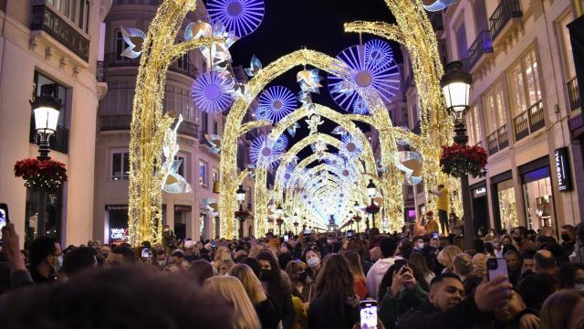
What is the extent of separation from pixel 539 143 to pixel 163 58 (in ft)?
44.0

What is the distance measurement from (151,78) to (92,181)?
754 cm

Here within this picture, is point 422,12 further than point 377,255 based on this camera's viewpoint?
Yes

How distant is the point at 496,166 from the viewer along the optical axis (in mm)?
23188

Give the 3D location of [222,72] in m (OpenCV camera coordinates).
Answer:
(-3.28, -4.30, 23.52)

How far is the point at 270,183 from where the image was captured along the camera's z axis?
79.4 m

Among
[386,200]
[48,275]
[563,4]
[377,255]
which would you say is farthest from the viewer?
[386,200]

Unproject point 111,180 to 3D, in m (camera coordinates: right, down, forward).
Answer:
(-11.80, 1.05, 32.81)

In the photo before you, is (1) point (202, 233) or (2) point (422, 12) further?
(1) point (202, 233)

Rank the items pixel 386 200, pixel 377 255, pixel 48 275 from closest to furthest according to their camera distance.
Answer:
pixel 48 275 < pixel 377 255 < pixel 386 200

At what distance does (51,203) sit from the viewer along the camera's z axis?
1802 cm

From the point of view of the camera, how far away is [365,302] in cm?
405

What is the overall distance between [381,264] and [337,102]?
21.3 m

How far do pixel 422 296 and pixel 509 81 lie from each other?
731 inches

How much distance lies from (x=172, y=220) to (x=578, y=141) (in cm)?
2612

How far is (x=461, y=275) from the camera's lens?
20.8ft

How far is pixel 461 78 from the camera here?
905 cm

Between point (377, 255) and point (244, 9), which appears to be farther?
point (244, 9)

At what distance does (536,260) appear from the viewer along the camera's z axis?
6164 mm

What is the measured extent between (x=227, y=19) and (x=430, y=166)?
10.2 meters

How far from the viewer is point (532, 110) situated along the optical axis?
61.6 ft

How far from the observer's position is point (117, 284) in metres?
0.92

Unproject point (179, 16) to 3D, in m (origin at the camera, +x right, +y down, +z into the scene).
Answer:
(-3.49, -4.56, 15.52)
